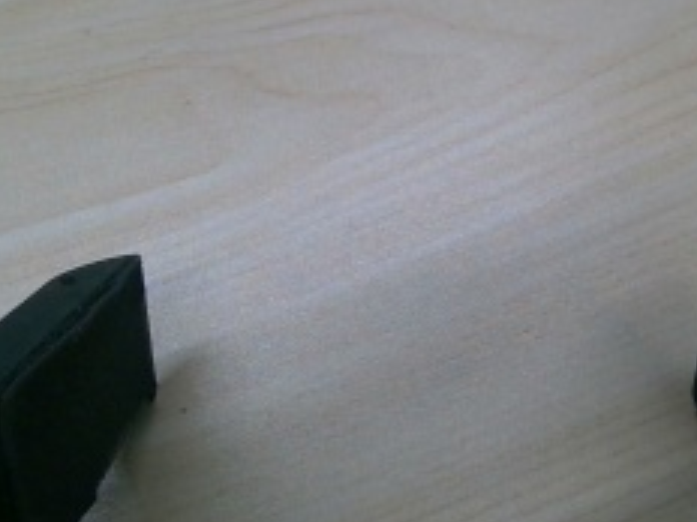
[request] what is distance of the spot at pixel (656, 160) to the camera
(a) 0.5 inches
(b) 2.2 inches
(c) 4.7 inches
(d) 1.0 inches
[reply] (c) 4.7 inches
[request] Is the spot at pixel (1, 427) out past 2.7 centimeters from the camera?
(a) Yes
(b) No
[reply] (a) Yes
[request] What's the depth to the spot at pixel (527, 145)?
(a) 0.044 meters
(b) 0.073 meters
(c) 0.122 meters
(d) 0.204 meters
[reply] (c) 0.122 meters
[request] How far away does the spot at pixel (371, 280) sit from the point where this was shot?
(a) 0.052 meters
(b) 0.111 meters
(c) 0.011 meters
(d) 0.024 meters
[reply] (b) 0.111 meters
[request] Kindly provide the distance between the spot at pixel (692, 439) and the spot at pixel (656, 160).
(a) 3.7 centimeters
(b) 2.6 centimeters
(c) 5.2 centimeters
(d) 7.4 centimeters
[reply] (c) 5.2 centimeters
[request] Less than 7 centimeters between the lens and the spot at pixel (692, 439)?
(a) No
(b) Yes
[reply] (a) No
